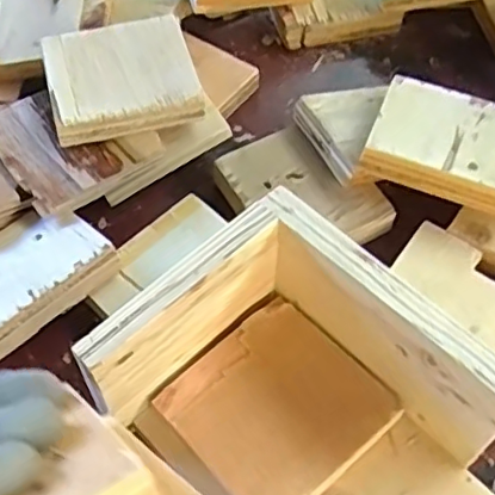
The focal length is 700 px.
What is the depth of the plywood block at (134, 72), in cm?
44.2
